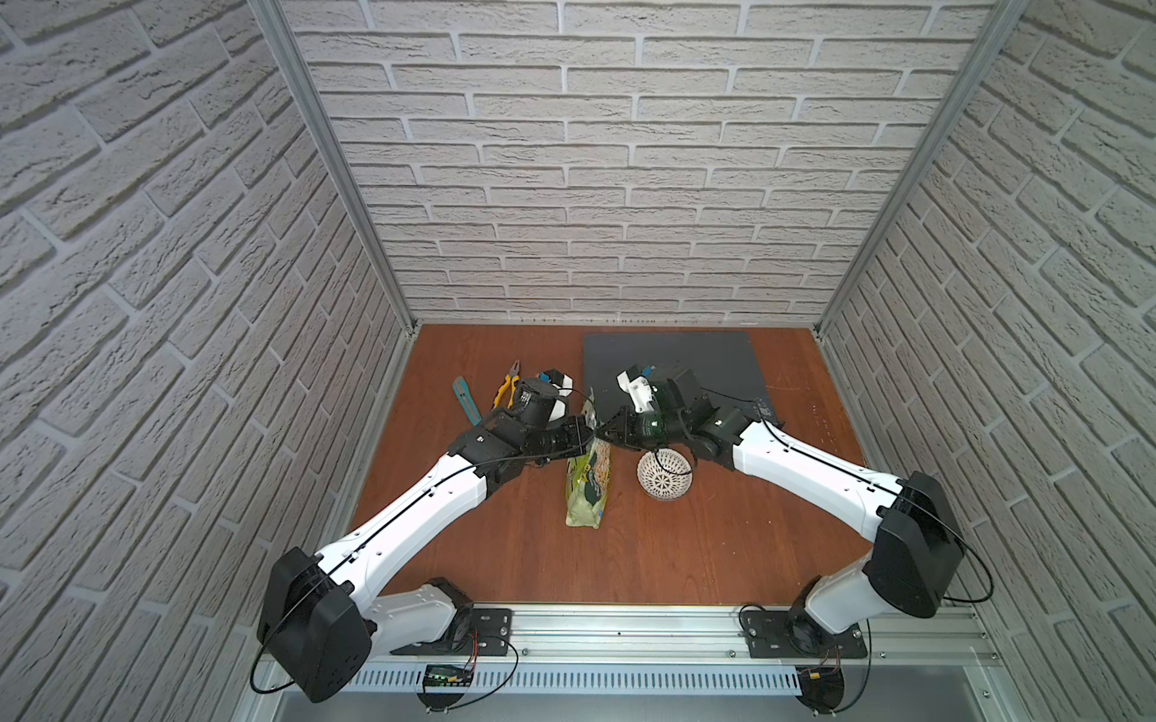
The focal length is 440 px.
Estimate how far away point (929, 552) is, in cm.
43.7
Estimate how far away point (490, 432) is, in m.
0.614
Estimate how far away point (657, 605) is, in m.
0.796
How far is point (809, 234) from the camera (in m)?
1.055
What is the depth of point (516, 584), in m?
0.815
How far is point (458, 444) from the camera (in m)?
0.555
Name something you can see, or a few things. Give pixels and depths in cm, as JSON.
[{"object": "teal utility knife", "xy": [465, 393], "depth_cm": 106.5}]
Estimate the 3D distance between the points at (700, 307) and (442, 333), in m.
0.728
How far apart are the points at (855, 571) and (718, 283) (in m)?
0.786
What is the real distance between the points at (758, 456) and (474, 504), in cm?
35.8
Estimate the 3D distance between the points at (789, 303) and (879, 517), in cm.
88.2
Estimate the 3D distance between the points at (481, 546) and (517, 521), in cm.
8.0
